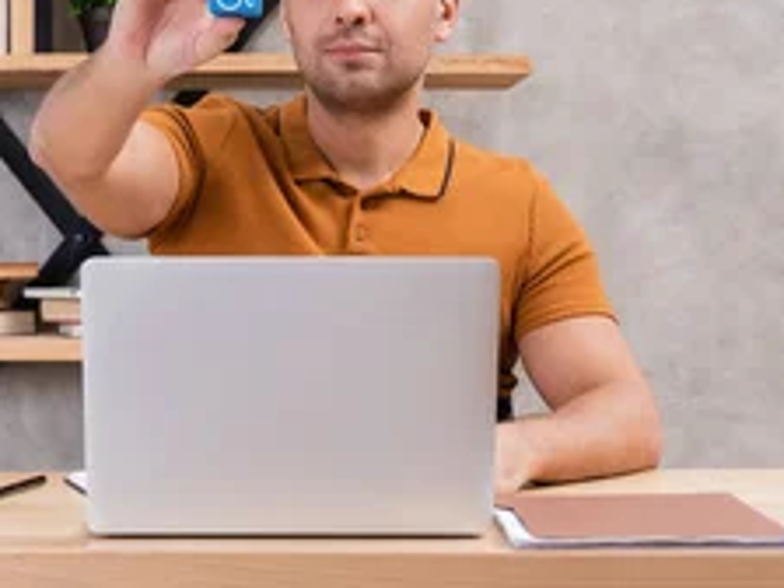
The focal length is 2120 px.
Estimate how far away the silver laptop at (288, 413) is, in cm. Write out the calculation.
Opposite edges: (82, 395), (497, 395)
Real size: about 26.8 cm
Size in the image = 497 - 82 = 415 px
Depth = focal length * real size / size in the image = 2120 * 26.8 / 415 = 136.9 cm
